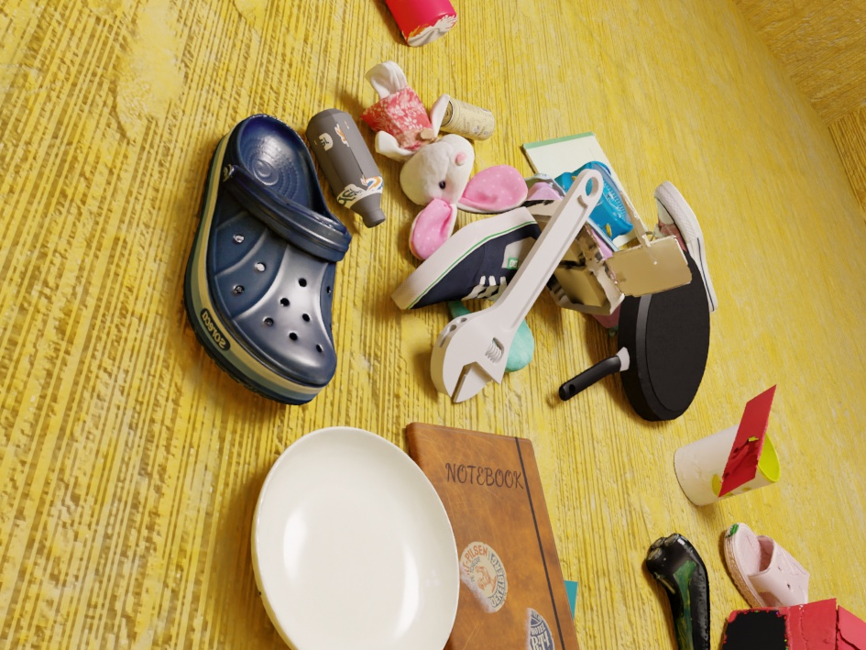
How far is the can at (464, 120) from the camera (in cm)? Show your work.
Edge pixels: (444, 114), (495, 127)
Physical span across the view ≈ 6.2 cm
Apparent span = sqrt((495 - 444)^2 + (127 - 114)^2) = 53 px
Focal length ≈ 840 px
Depth = focal length * physical span / apparent span = 840 * 6.2 / 53 = 98.3 cm
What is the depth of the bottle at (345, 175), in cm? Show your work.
Edge pixels: (321, 111), (379, 225)
Physical span across the view ≈ 11.6 cm
Apparent span = sqrt((379 - 321)^2 + (225 - 111)^2) = 128 px
Depth = focal length * physical span / apparent span = 840 * 11.6 / 128 = 76.1 cm
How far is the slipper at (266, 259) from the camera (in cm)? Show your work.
Edge pixels: (283, 121), (252, 390)
Physical span across the view ≈ 20.1 cm
Apparent span = sqrt((283 - 252)^2 + (390 - 121)^2) = 271 px
Depth = focal length * physical span / apparent span = 840 * 20.1 / 271 = 62.3 cm
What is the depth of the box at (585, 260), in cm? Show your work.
Edge pixels: (549, 280), (690, 280)
Physical span across the view ≈ 15.4 cm
Apparent span = 690 - 549 = 141 px
Depth = focal length * physical span / apparent span = 840 * 15.4 / 141 = 91.7 cm
